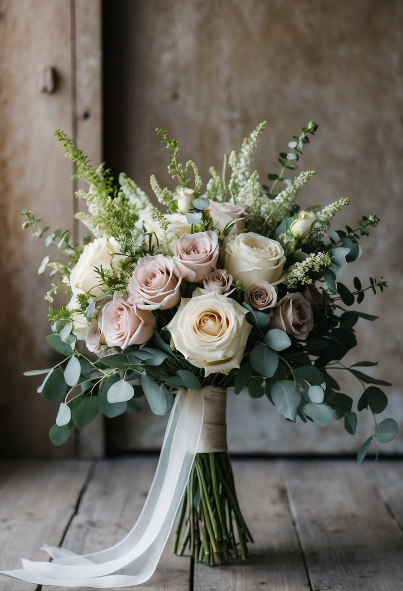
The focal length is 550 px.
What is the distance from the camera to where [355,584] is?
99 centimetres

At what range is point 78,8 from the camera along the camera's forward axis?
1601 mm

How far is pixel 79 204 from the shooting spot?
1.64 metres

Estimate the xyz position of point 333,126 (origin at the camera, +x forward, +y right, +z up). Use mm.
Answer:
(1676, 402, 516)

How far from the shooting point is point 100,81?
1609 mm

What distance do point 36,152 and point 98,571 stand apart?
1166 mm

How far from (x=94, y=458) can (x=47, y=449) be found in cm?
15

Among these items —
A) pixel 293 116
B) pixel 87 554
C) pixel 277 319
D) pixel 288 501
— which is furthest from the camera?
pixel 293 116

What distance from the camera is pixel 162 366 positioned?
3.00ft

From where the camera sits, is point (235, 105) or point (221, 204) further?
point (235, 105)

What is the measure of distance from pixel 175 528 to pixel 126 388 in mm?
512

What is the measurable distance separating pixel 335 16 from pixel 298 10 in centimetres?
11

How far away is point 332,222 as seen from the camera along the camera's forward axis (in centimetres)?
171

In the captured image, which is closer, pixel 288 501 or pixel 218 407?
pixel 218 407

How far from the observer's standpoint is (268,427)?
1721 mm

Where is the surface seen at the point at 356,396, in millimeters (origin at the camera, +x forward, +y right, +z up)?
(1713, 481, -314)

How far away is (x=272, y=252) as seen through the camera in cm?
87

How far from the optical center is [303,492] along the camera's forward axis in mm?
1442

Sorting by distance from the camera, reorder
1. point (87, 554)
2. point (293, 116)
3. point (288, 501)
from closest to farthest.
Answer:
point (87, 554) < point (288, 501) < point (293, 116)

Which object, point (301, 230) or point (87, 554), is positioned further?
point (87, 554)

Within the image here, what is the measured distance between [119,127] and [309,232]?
0.97 metres

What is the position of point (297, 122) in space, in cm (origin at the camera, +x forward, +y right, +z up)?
(167, 29, 52)

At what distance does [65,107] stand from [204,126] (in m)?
0.42
